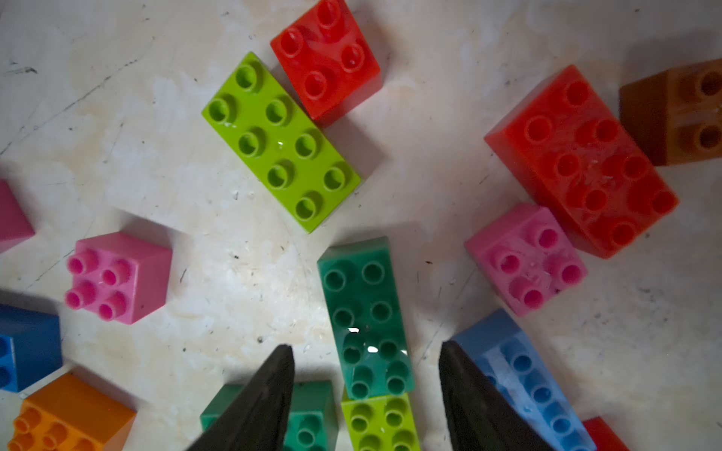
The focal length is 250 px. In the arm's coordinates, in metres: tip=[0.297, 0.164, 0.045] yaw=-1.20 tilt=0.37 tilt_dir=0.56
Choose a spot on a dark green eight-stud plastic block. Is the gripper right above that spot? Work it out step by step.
Dark green eight-stud plastic block: at (363, 297)
Spot straight below the gripper: (366, 347)
Gap right in the image: about -0.001 m
Gap up in the image: about 0.021 m
Image right, in the arm's axes = (cos(yaw), sin(yaw)) = (cos(-1.20), sin(-1.20)) = (0.362, -0.932)
Image up, in the arm's axes = (-sin(yaw), cos(yaw)) = (0.932, 0.362)
Move = gap right * image right + gap up * image up = -0.001 * (0.362, -0.932) + 0.021 * (0.932, 0.362) = (0.019, 0.009) m
Goal = tip + move = (0.297, 0.164) + (0.019, 0.009) = (0.316, 0.173) m
Distance to move = sqrt(0.019^2 + 0.009^2) = 0.021 m
Lined up (within 0.02 m)? 0.021 >= 0.02, so no
